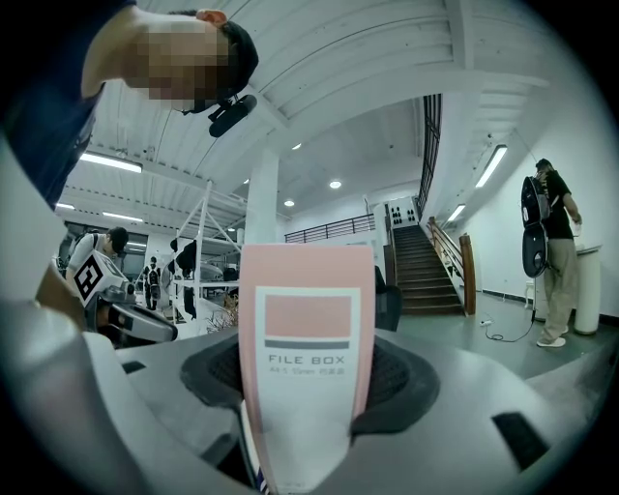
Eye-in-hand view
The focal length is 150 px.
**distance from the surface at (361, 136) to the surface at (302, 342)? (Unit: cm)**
503cm

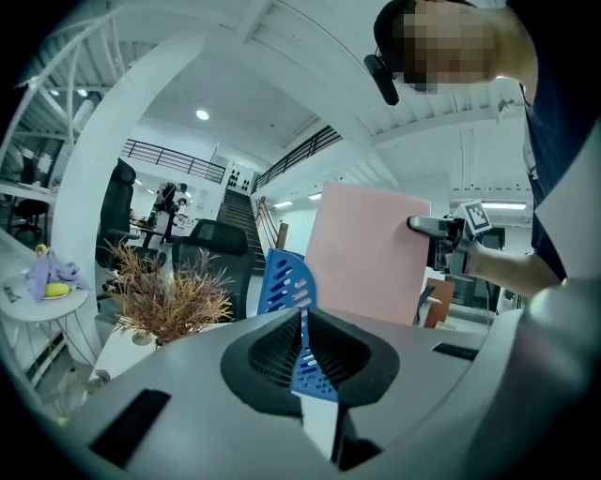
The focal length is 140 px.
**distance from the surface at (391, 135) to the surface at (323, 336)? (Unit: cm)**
225cm

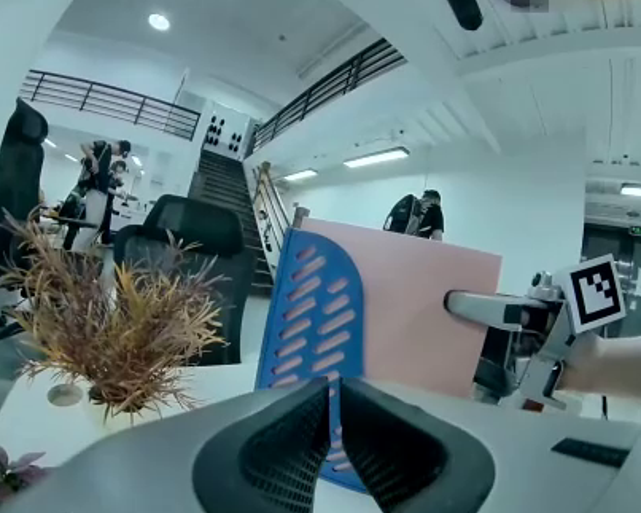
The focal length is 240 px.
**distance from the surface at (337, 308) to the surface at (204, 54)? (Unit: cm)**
627cm

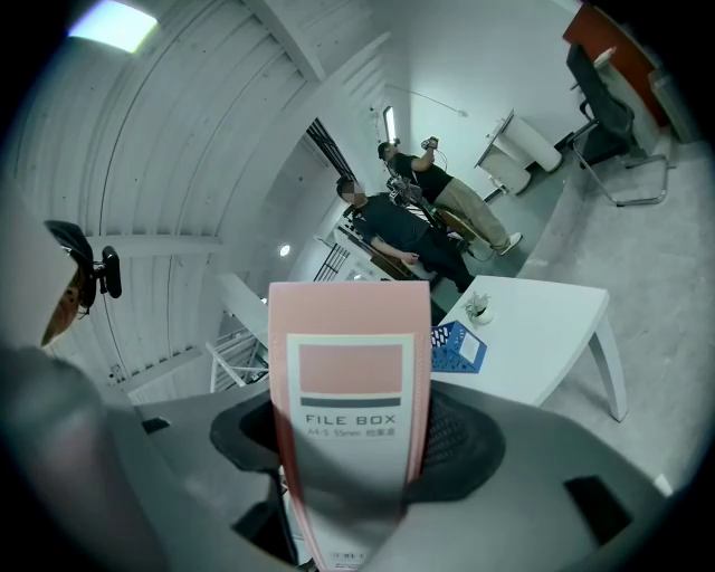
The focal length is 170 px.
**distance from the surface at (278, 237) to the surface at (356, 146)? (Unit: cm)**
399cm

